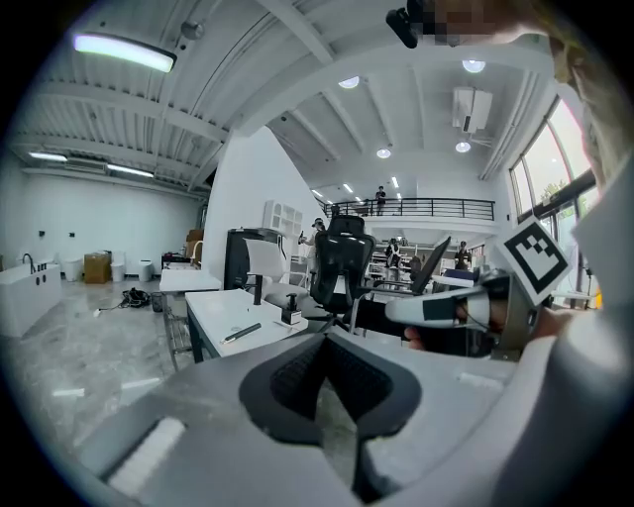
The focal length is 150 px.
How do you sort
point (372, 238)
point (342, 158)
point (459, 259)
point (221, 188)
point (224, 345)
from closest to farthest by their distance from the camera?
point (224, 345) → point (372, 238) → point (221, 188) → point (459, 259) → point (342, 158)

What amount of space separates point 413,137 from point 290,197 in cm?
508.7

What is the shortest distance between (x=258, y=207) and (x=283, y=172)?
3.922 feet

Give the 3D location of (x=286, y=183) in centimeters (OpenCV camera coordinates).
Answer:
(-80.5, -180.9, 342.7)

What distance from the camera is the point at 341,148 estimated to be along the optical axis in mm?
5560

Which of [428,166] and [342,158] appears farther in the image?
[342,158]

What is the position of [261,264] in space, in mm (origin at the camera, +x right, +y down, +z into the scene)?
(-574, 80, 1412)

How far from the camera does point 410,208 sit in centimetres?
478.2

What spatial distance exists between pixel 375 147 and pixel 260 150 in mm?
4872

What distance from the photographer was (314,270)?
153.2cm

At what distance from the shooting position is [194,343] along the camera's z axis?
0.736 m

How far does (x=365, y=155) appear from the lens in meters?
5.380

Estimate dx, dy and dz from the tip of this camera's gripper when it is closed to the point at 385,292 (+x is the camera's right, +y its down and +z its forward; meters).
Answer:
(0.344, 0.137, 0.634)

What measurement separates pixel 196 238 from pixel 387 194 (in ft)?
20.629

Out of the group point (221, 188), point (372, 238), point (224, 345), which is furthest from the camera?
point (221, 188)

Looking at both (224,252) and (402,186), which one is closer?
(224,252)

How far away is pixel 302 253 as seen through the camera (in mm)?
3902

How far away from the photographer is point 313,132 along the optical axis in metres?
4.593

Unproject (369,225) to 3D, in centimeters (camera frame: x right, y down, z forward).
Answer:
(182.6, -116.6, 529.6)

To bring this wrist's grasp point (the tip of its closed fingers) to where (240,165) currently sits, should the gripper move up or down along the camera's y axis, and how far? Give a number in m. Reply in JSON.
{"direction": "up", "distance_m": 1.317}

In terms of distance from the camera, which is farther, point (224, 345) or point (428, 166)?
point (428, 166)

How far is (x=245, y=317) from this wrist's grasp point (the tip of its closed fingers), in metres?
0.693

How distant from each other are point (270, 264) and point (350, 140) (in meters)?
6.169

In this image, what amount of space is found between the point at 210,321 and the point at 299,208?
12.100 ft

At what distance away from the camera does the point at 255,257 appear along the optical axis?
136.1 centimetres

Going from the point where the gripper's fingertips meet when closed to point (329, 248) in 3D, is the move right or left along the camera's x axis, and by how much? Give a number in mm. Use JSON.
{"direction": "right", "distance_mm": 76}

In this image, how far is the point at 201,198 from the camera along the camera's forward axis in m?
3.611
